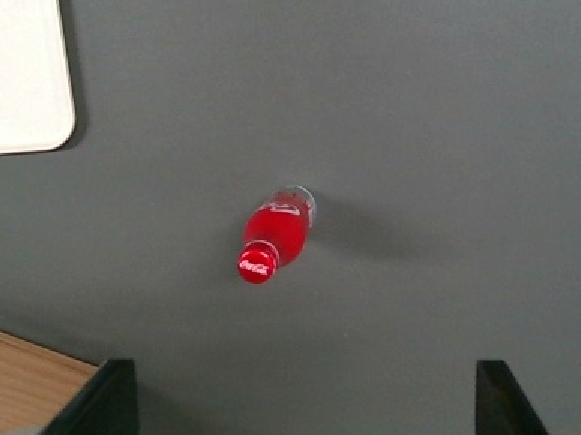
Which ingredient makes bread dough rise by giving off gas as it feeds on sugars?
Yeast
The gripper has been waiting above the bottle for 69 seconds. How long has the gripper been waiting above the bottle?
It has been waiting for 69 seconds.
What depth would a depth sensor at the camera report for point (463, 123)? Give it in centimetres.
56.8 cm
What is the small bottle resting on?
The bottle is on a plain grey surface.
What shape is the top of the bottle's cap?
The top of the cap is round.
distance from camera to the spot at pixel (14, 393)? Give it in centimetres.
59.7 cm
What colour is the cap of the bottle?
Red
